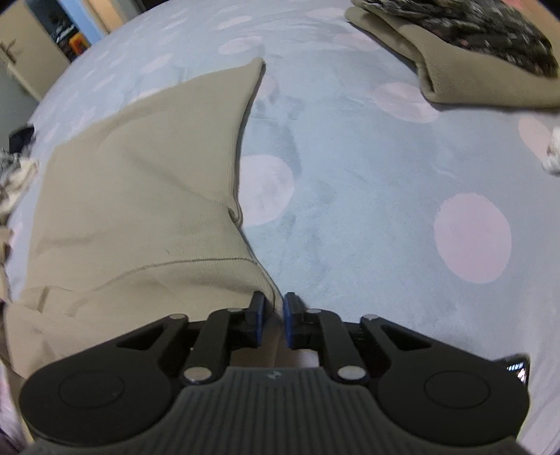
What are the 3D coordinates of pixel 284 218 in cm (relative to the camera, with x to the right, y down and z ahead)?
(0.6, -1.4, 19.0)

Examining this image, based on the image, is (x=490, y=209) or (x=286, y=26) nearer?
(x=490, y=209)

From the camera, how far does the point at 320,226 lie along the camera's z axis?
0.594ft

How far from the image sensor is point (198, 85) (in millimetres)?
290

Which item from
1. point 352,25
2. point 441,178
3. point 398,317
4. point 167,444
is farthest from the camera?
point 352,25

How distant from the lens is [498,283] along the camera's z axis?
0.434ft

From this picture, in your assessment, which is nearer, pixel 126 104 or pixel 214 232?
pixel 214 232

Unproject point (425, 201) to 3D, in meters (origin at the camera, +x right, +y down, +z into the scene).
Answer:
(0.109, -0.026, 0.168)

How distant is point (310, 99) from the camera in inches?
9.27

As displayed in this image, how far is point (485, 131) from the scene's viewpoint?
17.7 cm

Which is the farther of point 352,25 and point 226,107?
point 352,25

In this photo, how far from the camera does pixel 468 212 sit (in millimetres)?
156

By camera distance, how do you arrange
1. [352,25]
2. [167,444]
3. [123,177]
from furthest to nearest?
[352,25]
[123,177]
[167,444]

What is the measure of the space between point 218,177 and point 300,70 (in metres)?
0.17

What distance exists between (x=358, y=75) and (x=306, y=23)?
0.20 m

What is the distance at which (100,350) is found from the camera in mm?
57

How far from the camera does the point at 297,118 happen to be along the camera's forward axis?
0.23 meters

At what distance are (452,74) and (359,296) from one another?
22.1 centimetres

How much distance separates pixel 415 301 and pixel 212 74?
344 millimetres

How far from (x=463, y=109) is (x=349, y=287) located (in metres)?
0.22

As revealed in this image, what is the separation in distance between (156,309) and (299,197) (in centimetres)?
13.4

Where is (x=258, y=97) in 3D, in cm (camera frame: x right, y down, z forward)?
(-1.8, -15.0, 25.3)

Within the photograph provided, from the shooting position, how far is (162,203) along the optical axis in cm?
21.0
